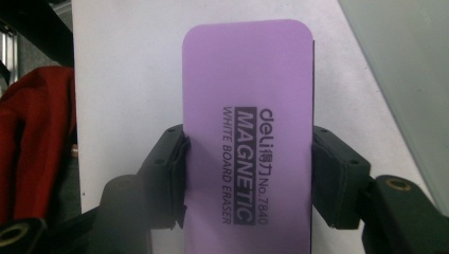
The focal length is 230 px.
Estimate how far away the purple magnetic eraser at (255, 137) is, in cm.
8.7
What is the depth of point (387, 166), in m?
0.120
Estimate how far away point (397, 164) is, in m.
0.119
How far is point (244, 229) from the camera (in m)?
0.087
